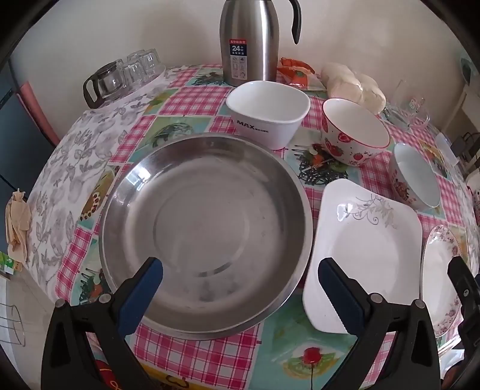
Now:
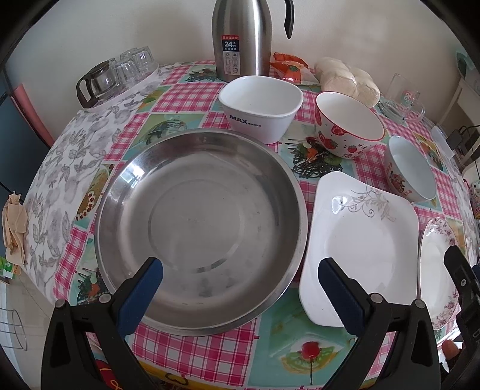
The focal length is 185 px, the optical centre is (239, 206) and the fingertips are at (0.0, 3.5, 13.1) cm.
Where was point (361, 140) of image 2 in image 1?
[367, 147]
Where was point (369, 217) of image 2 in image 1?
[373, 224]
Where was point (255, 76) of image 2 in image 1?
[262, 81]
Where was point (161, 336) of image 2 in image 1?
[163, 338]
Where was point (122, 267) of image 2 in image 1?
[126, 269]
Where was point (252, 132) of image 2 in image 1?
[259, 137]
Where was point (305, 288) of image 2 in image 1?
[308, 295]
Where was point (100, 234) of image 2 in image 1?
[105, 235]
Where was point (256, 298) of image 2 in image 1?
[260, 303]
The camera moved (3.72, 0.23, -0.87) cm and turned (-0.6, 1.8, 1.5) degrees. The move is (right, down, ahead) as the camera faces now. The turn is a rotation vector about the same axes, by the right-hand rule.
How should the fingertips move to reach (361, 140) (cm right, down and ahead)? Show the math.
In image 1: (367, 147)
Lens distortion: too large to triangulate
Depth by eye ≈ 17.9 cm
Right of the camera ≈ 15.0 cm
Down from the camera ≈ -8.1 cm
From the fingertips = (right, down, depth) − fingertips = (15.0, -8.1, 17.9) − (0.0, 3.5, 13.1) = (15.0, -11.6, 4.8) cm
Between the fingers? no
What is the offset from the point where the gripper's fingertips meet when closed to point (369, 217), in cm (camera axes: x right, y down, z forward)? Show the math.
In image 1: (373, 224)
Lens distortion: too large to triangulate
Depth by eye ≈ 19.1 cm
Right of the camera ≈ 16.5 cm
Down from the camera ≈ 1.4 cm
From the fingertips = (right, down, depth) − fingertips = (16.5, 1.4, 19.1) − (0.0, 3.5, 13.1) = (16.5, -2.1, 6.0) cm
Between the fingers? no
